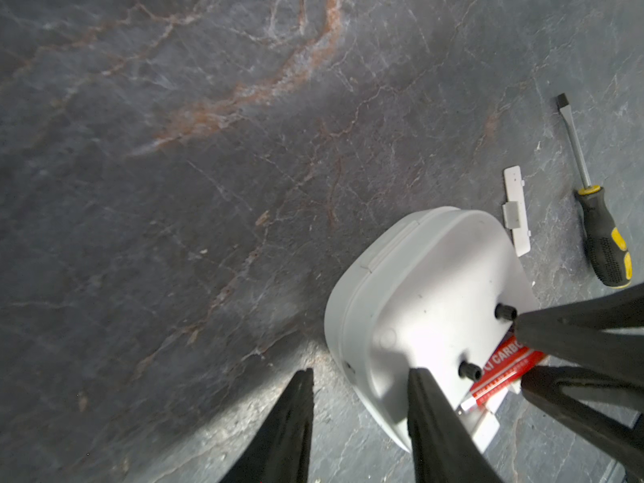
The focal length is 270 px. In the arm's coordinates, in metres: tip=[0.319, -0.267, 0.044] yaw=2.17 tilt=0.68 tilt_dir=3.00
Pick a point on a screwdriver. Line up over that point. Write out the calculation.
Screwdriver: at (605, 244)
Where the gripper would land: (325, 357)
Offset right in the picture ≈ 0.237 m
Offset up in the picture ≈ 0.045 m
Picture right, in the arm's axes = (cos(yaw), sin(yaw)) = (cos(2.17), sin(2.17)) = (-0.564, 0.826)
Picture up, in the arm's axes = (-sin(yaw), cos(yaw)) = (-0.826, -0.564)
Move = offset right × picture right + offset up × picture up = 0.237 × (-0.564, 0.826) + 0.045 × (-0.826, -0.564) = (-0.171, 0.170) m
New position = tip + move = (0.319, -0.267) + (-0.171, 0.170) = (0.148, -0.097) m
Distance to move = √((-0.171)² + 0.170²) = 0.241 m
Lined up to begin with (within 0.02 m)? 0.241 ≥ 0.02, so no
